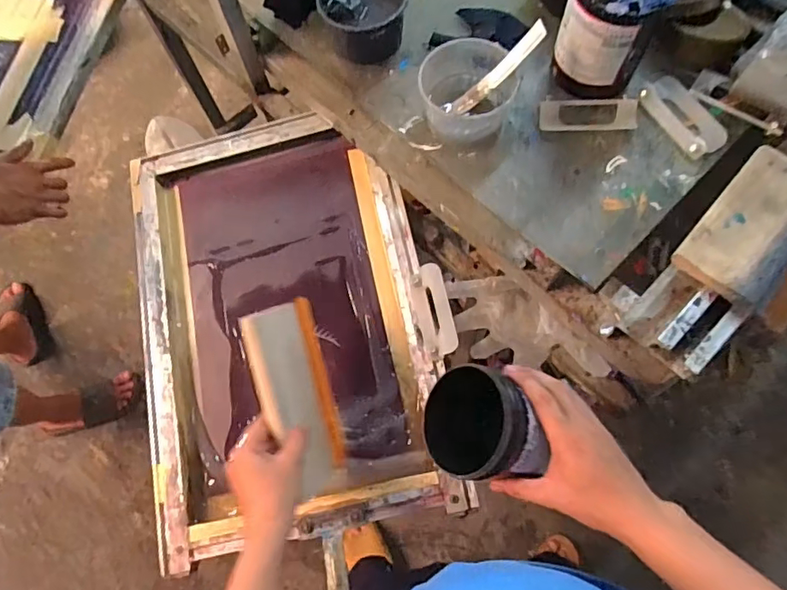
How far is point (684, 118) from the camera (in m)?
0.658
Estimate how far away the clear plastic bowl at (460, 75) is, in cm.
66.5
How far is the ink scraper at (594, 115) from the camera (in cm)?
67.4
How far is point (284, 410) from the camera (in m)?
0.616
